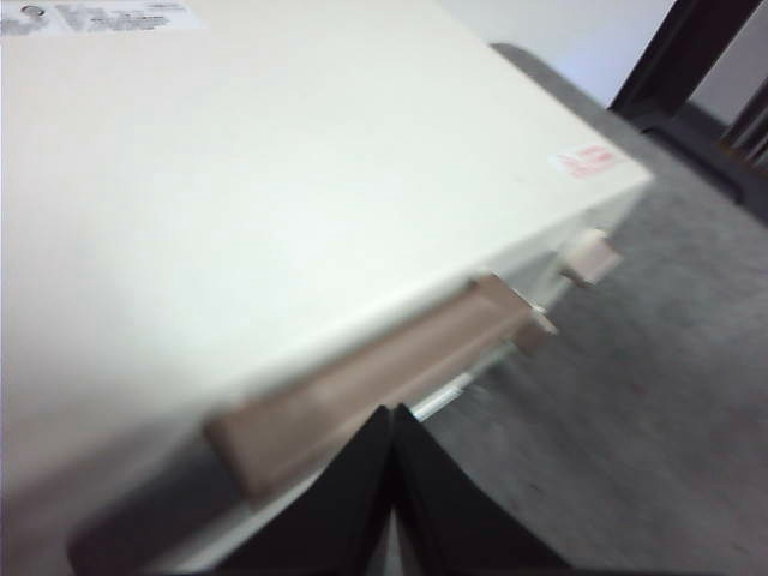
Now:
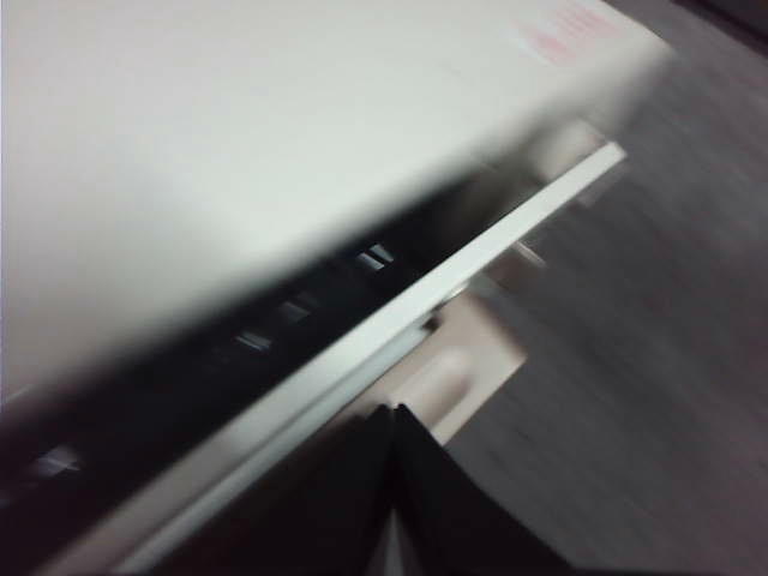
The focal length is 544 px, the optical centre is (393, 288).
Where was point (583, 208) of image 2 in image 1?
[578, 299]
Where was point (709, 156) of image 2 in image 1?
[681, 271]
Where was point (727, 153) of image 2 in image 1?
[696, 270]
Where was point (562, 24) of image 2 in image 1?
[587, 157]
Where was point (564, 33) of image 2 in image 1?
[589, 163]
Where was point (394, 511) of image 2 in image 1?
on the gripper
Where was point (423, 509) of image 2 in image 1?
on the gripper
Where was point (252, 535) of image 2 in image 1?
on the gripper
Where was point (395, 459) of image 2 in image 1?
on the gripper
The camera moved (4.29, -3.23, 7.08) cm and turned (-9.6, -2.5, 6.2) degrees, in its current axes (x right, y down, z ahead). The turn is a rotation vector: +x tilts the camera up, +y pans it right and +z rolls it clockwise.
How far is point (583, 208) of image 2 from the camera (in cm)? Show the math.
Same point in image 1: (578, 299)
Lens distortion: small
With the camera's turn undone = (578, 299) rotated by (9.6, 2.5, -6.2) degrees = (603, 185)
Disparity in y = 185 - 208 = -23 px
Pixels from centre = 185 - 288 = -103 px
Depth = (focal length * move down - pixels from centre * move ahead) / disparity = (544 * (-3.23) - (-103) * 7.08) / (-23) = (-1757.12 - (-729.24)) / (-23) = -1027.88 / (-23) = 44.7 cm
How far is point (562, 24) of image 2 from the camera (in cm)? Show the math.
Same point in image 1: (587, 157)
Lens distortion: small
With the camera's turn undone = (587, 157) rotated by (9.6, 2.5, -6.2) degrees = (605, 29)
Disparity in x = 605 - 562 = 43 px
Pixels from centre = 605 - 393 = 212 px
Depth = (focal length * move right - pixels from centre * move ahead) / disparity = (544 * 4.29 - 212 * 7.08) / 43 = (2333.76 - 1500.96) / 43 = 832.8 / 43 = 19.4 cm
